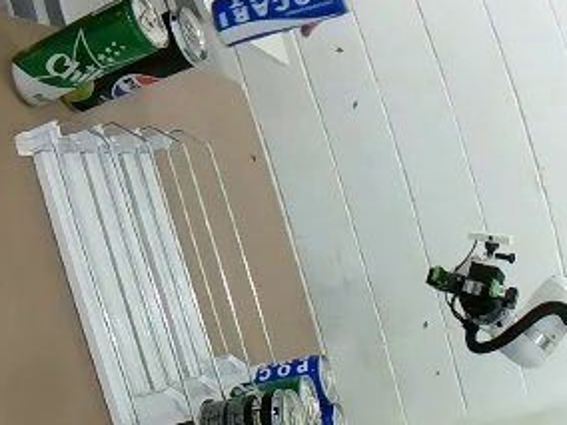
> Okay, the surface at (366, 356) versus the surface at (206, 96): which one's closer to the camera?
surface at (206, 96)
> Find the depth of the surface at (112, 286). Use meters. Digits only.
0.63
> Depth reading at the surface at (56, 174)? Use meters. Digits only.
0.59
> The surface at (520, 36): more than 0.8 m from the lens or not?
Yes.
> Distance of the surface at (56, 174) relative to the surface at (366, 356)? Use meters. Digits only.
1.30
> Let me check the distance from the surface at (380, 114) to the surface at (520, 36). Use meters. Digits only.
0.38
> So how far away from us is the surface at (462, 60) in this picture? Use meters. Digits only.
1.63
